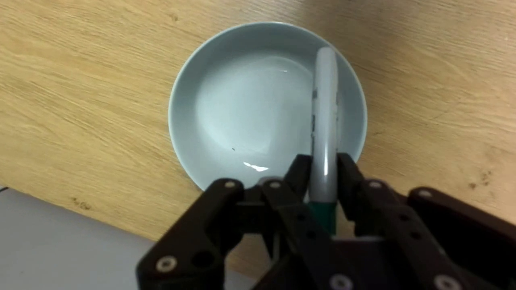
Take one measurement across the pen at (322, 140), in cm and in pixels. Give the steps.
Physical size ~ 1.3 cm
Opposite edges: (311, 140), (336, 140)
Apparent size = 336 - 311 = 25 px
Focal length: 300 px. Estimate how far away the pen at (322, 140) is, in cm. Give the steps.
Depth = focal length * physical size / apparent size = 300 * 1.3 / 25 = 15.6 cm
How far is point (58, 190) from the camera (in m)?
0.390
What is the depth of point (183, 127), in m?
0.298
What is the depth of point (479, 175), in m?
0.329
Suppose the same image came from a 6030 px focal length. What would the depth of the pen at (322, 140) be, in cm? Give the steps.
Depth = focal length * physical size / apparent size = 6030 * 1.3 / 25 = 313.6 cm
